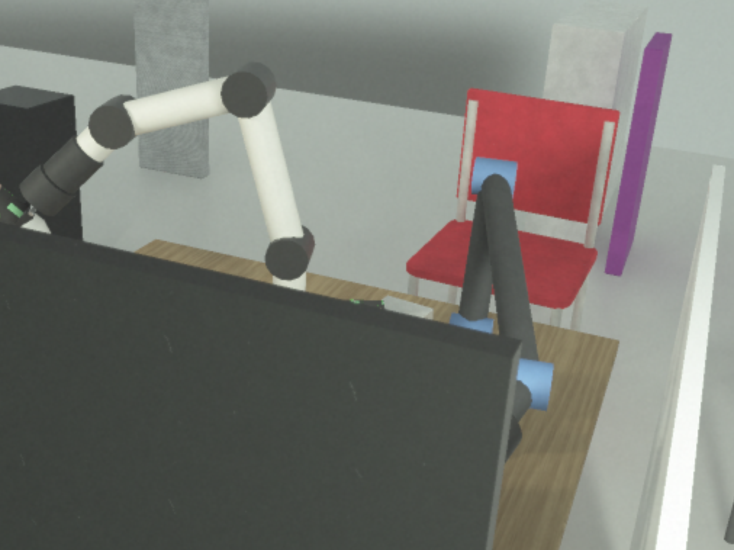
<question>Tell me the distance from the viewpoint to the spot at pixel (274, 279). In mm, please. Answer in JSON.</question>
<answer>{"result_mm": 1598}</answer>
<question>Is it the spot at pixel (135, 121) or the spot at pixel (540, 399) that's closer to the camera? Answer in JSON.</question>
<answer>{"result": "spot at pixel (540, 399)"}</answer>
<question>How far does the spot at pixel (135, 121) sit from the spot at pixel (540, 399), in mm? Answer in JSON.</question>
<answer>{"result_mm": 845}</answer>
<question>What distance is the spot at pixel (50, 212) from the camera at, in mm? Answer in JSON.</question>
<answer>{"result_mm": 1587}</answer>
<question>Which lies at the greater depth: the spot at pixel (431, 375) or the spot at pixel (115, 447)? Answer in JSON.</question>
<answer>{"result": "spot at pixel (115, 447)"}</answer>
